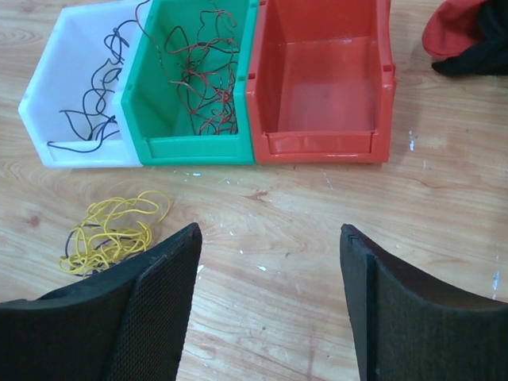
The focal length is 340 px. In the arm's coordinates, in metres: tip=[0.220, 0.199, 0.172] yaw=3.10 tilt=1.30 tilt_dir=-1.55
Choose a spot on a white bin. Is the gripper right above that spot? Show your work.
White bin: at (86, 142)
Spot straight below the gripper: (318, 287)
Gap right in the image ≈ -0.228 m
Gap up in the image ≈ 0.145 m
Image right, in the arm's axes = (cos(yaw), sin(yaw)) = (cos(3.10), sin(3.10)) = (-0.999, 0.042)
Image up, in the arm's axes = (-sin(yaw), cos(yaw)) = (-0.042, -0.999)
Move = gap right * image right + gap up * image up = -0.228 * (-0.999, 0.042) + 0.145 * (-0.042, -0.999) = (0.222, -0.154) m
Target = tip + move = (0.220, 0.199) + (0.222, -0.154) = (0.442, 0.045) m
Distance to move = sqrt(0.222^2 + (-0.154)^2) = 0.270 m
Lined up (within 0.02 m)? 0.270 >= 0.02, so no
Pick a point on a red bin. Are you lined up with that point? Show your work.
Red bin: at (321, 69)
Spot straight below the gripper: (318, 287)
Gap right in the image ≈ 0.014 m
Gap up in the image ≈ 0.234 m
Image right, in the arm's axes = (cos(yaw), sin(yaw)) = (cos(3.10), sin(3.10)) = (-0.999, 0.042)
Image up, in the arm's axes = (-sin(yaw), cos(yaw)) = (-0.042, -0.999)
Move = gap right * image right + gap up * image up = 0.014 * (-0.999, 0.042) + 0.234 * (-0.042, -0.999) = (-0.024, -0.233) m
Target = tip + move = (0.220, 0.199) + (-0.024, -0.233) = (0.196, -0.034) m
Distance to move = sqrt((-0.024)^2 + (-0.233)^2) = 0.234 m
Lined up (within 0.02 m)? 0.234 >= 0.02, so no
